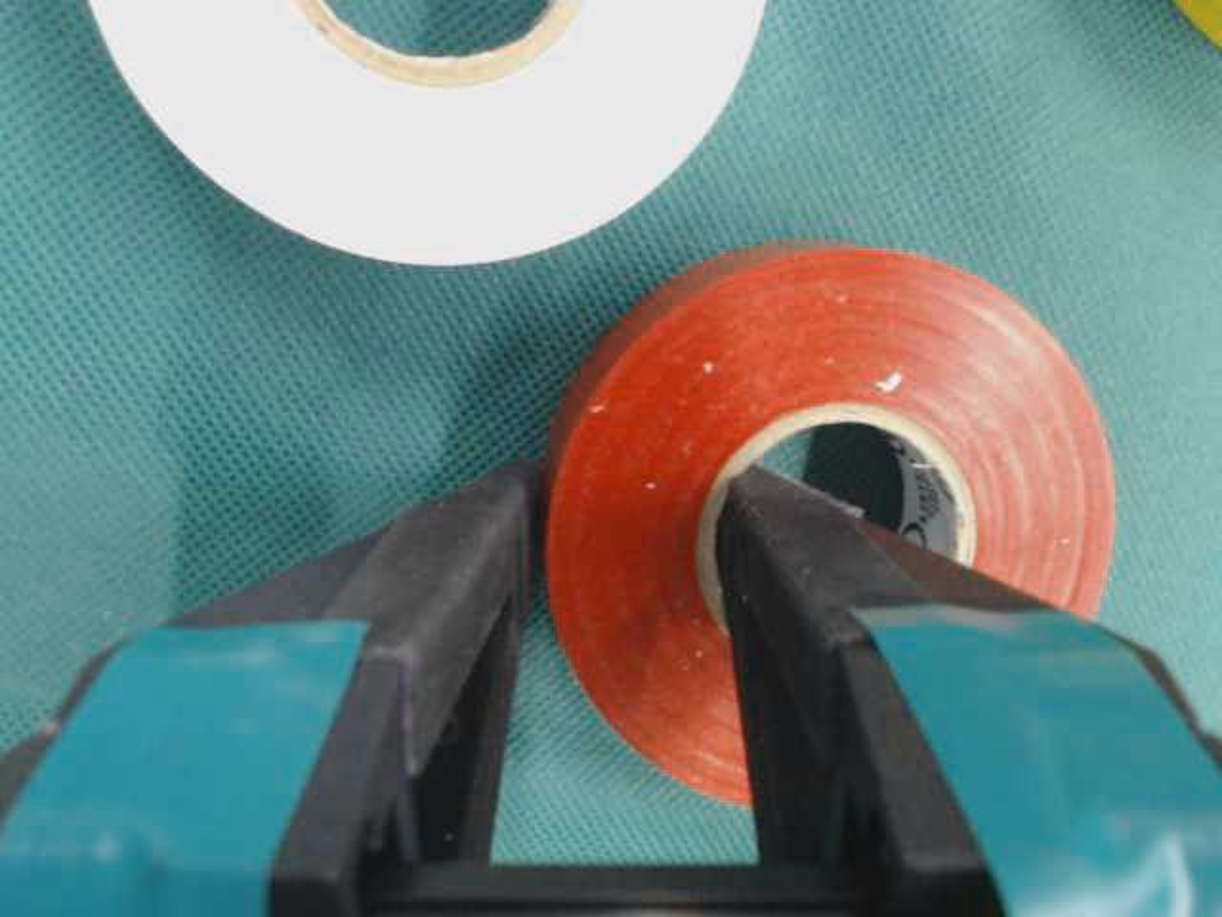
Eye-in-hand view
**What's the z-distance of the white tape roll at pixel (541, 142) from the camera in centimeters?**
about 13.5 centimeters

